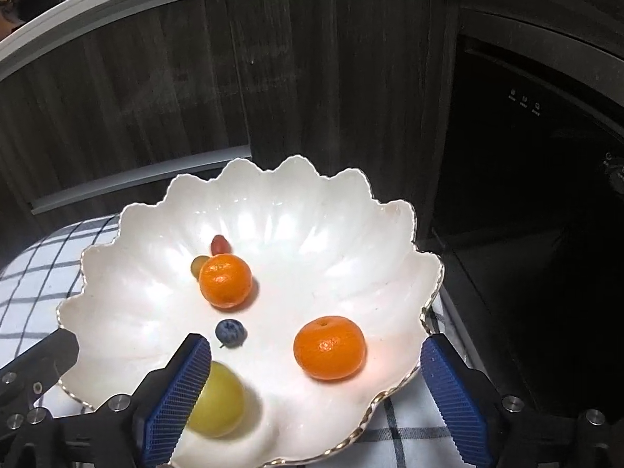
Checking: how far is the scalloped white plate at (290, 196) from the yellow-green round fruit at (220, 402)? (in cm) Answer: 20.7 cm
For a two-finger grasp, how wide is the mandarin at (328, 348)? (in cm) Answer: 4.6 cm
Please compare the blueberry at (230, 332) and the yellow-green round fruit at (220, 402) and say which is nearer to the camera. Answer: The yellow-green round fruit
